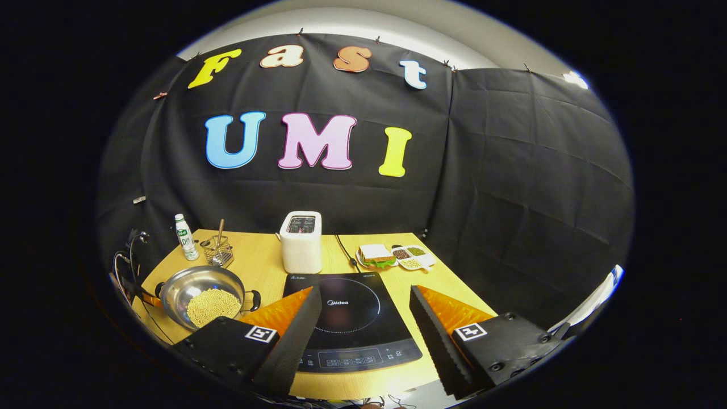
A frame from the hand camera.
is pixel (423,233) behind pixel (462,320) depth-wise
A) No
B) Yes

B

How far does the camera sit from pixel (248,291)?
A) 41.3 cm
B) 84.5 cm

A

How far away from the viewer does pixel (238,278) sit?
A) 35.5 cm
B) 23.8 cm

A

How much distance lies between pixel (238,278) and pixel (462,320), point to point?
A) 48.8 cm
B) 86.7 cm
C) 27.4 cm
D) 154.1 cm

A

Q: distance between pixel (426,168) and pixel (345,220)?
A) 231.2 cm
B) 457.7 cm
C) 59.0 cm
D) 116.7 cm

C

So how far away from us is pixel (345,220) in this picture?
A) 48.5 cm
B) 98.9 cm
C) 11.6 cm
D) 23.7 cm

B

Tell me the distance from the viewpoint to pixel (426,168).
A) 213.9 cm
B) 24.4 cm
C) 103.7 cm
D) 50.3 cm

C

How far back from the lens is pixel (337,310)?
A) 60.3 cm
B) 35.1 cm

B

